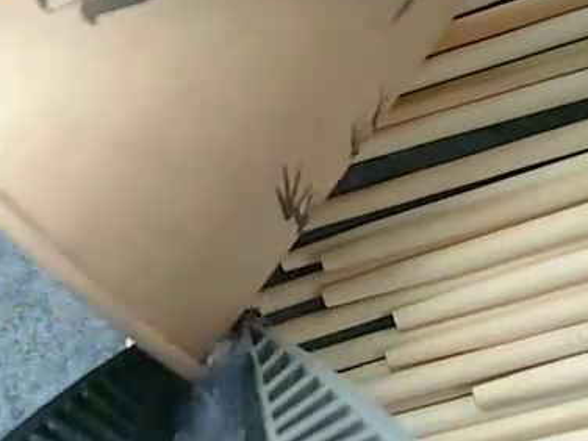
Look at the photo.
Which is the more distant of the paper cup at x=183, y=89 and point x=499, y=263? point x=499, y=263
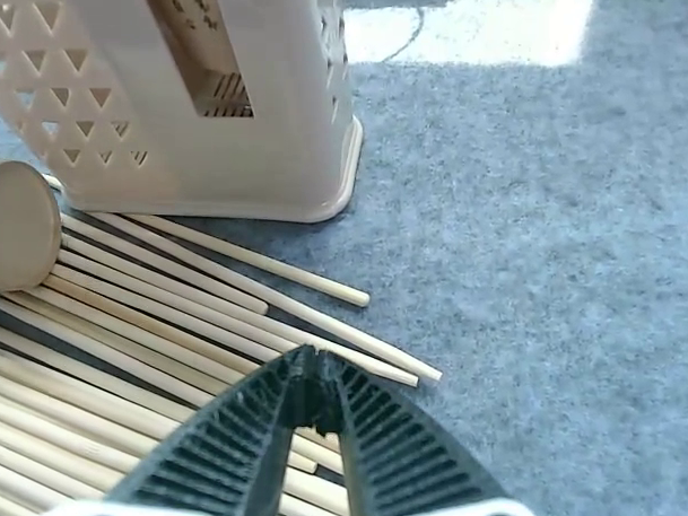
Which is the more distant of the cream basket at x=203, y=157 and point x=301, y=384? the cream basket at x=203, y=157
